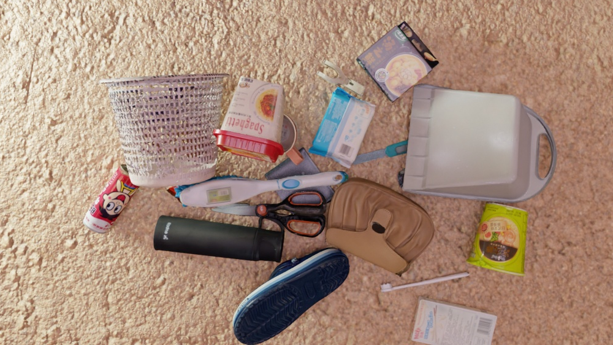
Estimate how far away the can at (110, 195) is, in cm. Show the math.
Opposite edges: (126, 167), (85, 226)
True span parallel to the image plane ~ 14.0 cm
Span in the image = sqrt((126 - 85)**2 + (226 - 167)**2) = 72 px
Focal length ~ 560 px
Distance = focal length * true span / span in the image = 560 * 14.0 / 72 = 108.9 cm
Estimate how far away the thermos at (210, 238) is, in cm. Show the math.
Opposite edges: (154, 232), (283, 246)
True span parallel to the image plane ~ 25.3 cm
Span in the image = sqrt((283 - 154)**2 + (246 - 232)**2) = 130 px
Distance = focal length * true span / span in the image = 560 * 25.3 / 130 = 109.0 cm
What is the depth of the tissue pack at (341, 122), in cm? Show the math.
Opposite edges: (355, 97), (330, 158)
True span parallel to the image plane ~ 12.7 cm
Span in the image = sqrt((355 - 330)**2 + (158 - 97)**2) = 66 px
Distance = focal length * true span / span in the image = 560 * 12.7 / 66 = 107.8 cm
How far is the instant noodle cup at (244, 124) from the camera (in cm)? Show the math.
Opposite edges: (248, 77), (248, 157)
True span parallel to the image plane ~ 13.8 cm
Span in the image = 157 - 77 = 80 px
Distance = focal length * true span / span in the image = 560 * 13.8 / 80 = 96.6 cm
